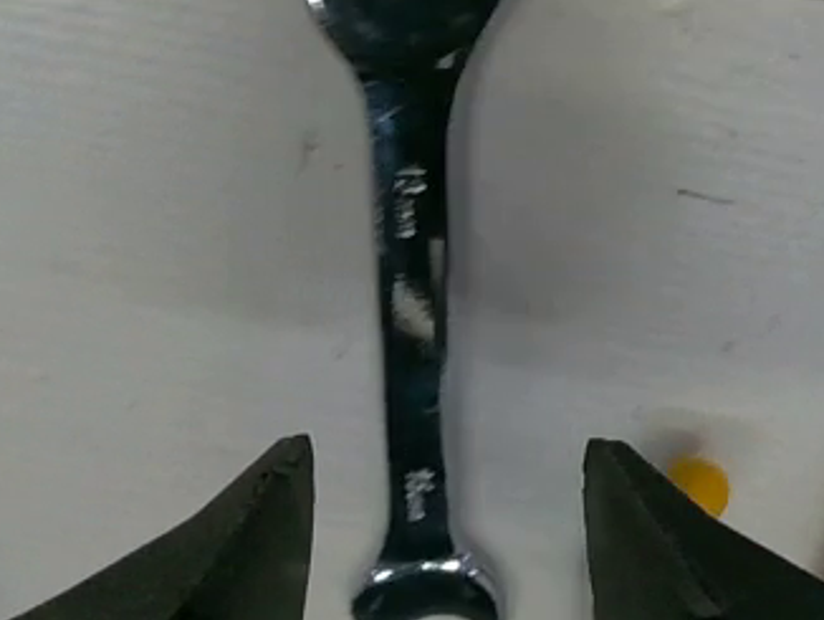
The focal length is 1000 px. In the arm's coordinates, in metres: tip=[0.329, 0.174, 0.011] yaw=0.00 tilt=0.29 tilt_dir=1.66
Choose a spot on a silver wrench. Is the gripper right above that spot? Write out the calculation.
Silver wrench: pixel (413, 342)
Going straight down, the gripper lands at: (448, 369)
Offset right in the image ≈ -0.006 m
Offset up in the image ≈ 0.006 m
Image right, in the arm's axes = (cos(yaw), sin(yaw)) = (cos(0.00), sin(0.00)) = (1.000, 0.000)
Image up, in the arm's axes = (-sin(yaw), cos(yaw)) = (0.000, 1.000)
Move = offset right × image right + offset up × image up = -0.006 × (1.000, 0.000) + 0.006 × (0.000, 1.000) = (-0.006, 0.006) m
Target = tip + move = (0.329, 0.174) + (-0.006, 0.006) = (0.323, 0.180) m
Distance to move = √((-0.006)² + 0.006²) = 0.008 m
Lined up (within 0.02 m)? 0.008 < 0.02, so yes
